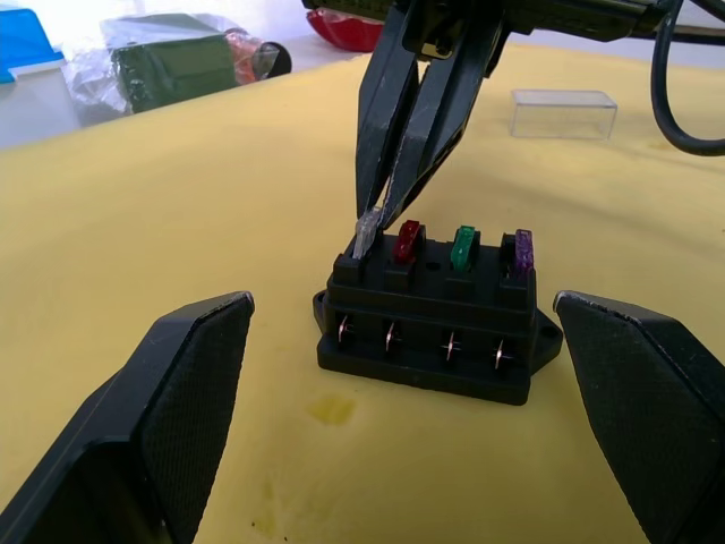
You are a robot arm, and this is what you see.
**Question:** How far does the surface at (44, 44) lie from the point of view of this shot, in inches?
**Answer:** about 13.8 in

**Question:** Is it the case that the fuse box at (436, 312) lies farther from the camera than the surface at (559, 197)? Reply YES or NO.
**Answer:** NO

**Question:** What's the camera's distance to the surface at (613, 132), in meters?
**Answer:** about 0.319 m

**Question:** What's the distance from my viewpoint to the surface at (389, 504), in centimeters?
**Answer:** about 10.7 cm

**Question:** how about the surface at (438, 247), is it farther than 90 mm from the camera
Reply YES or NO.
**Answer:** YES

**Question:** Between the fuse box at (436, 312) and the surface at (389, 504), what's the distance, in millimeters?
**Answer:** about 54 mm

